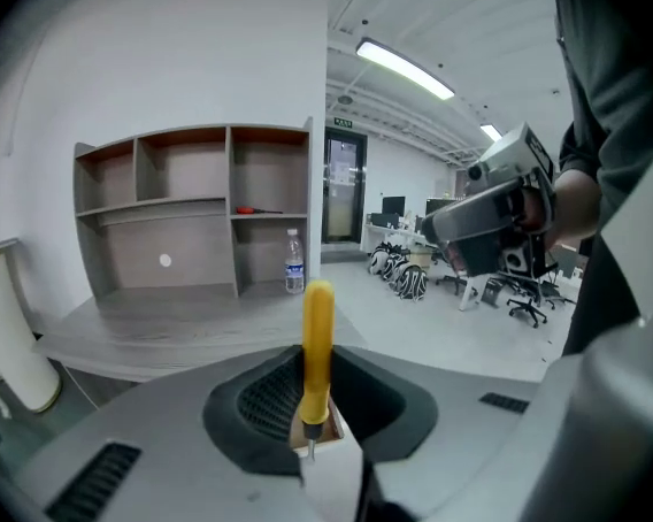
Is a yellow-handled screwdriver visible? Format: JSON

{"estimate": true}

